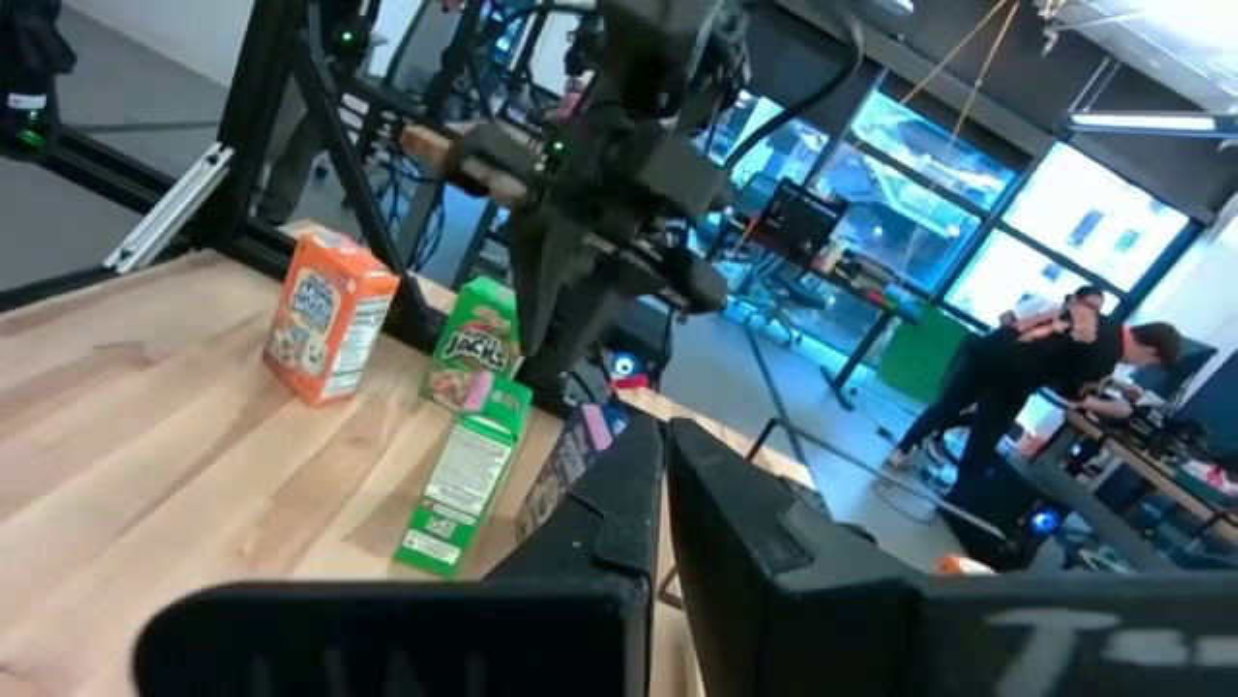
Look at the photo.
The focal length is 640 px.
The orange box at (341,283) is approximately 8.0 cm in width.
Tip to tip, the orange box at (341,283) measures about 12.9 cm.
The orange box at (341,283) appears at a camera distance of 48.2 cm.
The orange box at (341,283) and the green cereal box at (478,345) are 13.5 cm apart.
